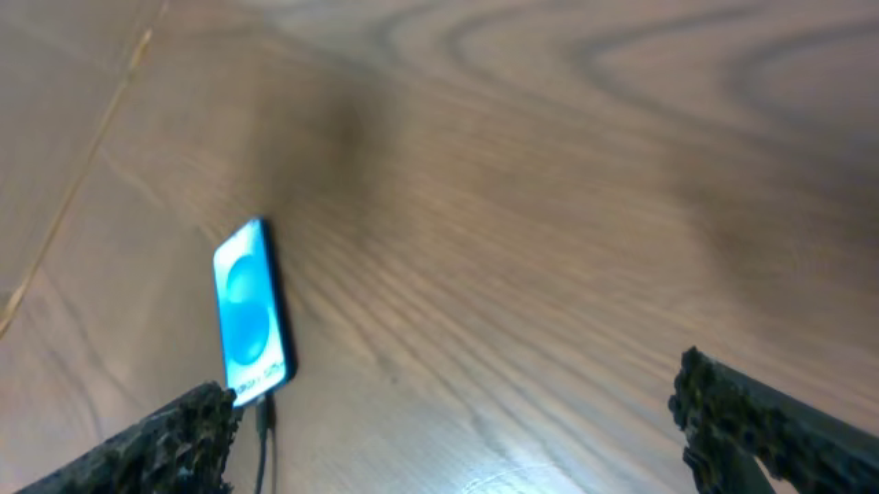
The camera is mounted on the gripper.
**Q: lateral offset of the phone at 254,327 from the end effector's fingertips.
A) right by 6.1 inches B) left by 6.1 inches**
B

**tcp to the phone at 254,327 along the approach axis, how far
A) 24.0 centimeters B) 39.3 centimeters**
A

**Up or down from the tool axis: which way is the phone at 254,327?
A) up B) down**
B

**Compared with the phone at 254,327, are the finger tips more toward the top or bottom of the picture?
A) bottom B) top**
A

